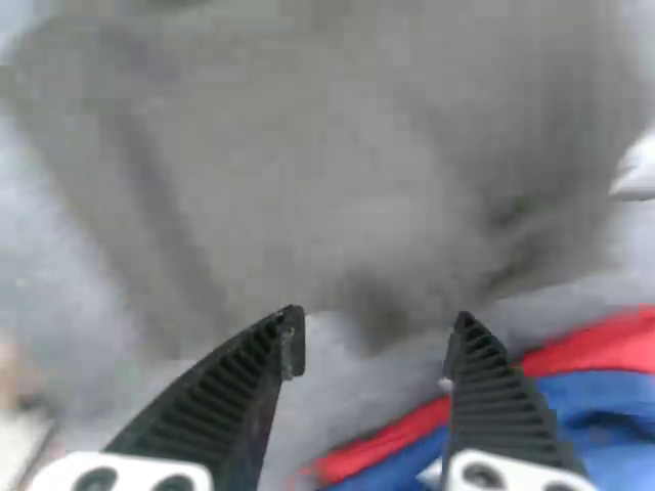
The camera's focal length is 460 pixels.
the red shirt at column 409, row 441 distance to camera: 18.7cm
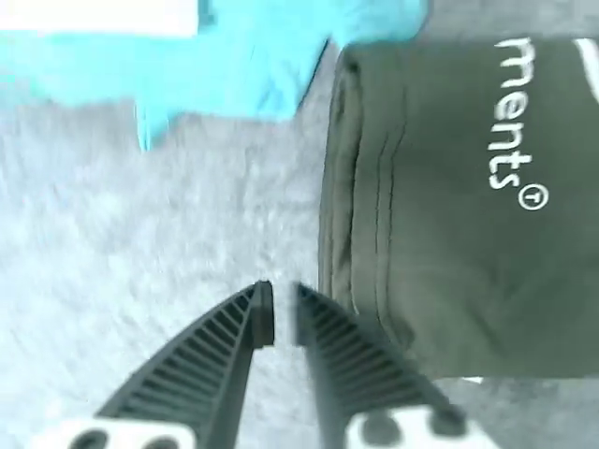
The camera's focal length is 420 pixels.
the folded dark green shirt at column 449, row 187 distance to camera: 19.7cm
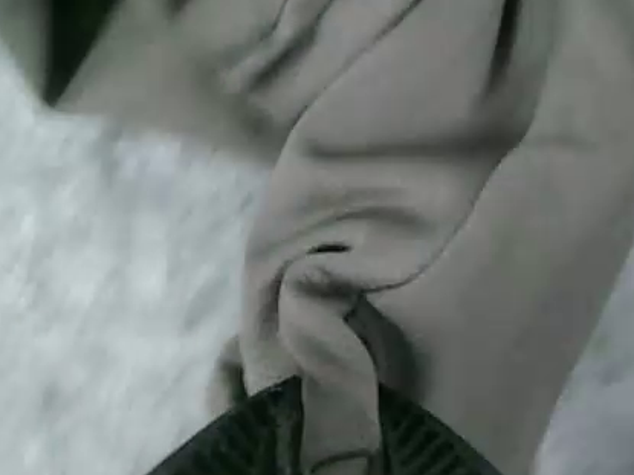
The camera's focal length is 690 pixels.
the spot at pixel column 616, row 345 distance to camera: 17.7cm
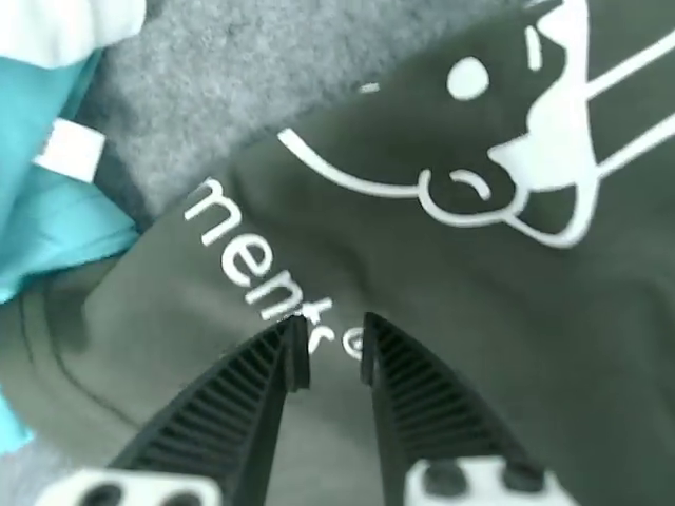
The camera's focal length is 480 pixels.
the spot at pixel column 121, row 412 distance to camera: 13.9cm
